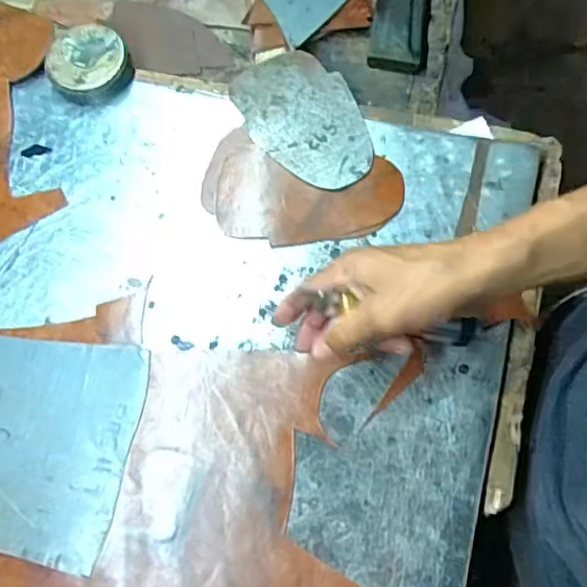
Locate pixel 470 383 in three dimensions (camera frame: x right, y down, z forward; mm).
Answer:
(133, 68, 439)

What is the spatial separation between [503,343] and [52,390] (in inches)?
13.87

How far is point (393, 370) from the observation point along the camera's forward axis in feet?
1.476

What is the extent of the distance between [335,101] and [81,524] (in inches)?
16.08

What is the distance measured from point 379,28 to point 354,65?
0.142 ft

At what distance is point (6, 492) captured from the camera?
1.415ft

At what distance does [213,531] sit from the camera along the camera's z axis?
41.6 cm

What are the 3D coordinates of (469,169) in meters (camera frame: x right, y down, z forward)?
(0.150, -0.105, 0.496)

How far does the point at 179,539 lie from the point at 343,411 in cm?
15.0

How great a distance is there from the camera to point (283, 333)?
46.7cm

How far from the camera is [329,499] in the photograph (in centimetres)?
42.4

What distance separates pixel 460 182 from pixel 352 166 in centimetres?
9.2

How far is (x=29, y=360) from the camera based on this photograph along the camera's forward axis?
46.9cm

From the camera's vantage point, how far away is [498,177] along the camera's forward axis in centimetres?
49.1

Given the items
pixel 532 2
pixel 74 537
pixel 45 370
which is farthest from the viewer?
pixel 532 2

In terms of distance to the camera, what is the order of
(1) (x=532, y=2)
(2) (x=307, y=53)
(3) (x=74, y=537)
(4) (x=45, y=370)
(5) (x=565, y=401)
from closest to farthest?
(5) (x=565, y=401), (3) (x=74, y=537), (4) (x=45, y=370), (2) (x=307, y=53), (1) (x=532, y=2)

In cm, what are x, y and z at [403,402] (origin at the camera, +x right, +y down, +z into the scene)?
(8.3, 8.3, 44.2)

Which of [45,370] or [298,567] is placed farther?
[45,370]

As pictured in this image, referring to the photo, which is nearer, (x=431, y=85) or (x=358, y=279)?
(x=358, y=279)

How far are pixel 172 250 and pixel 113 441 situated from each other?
0.538ft

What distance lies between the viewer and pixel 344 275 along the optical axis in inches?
15.36

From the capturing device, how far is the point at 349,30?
592 mm
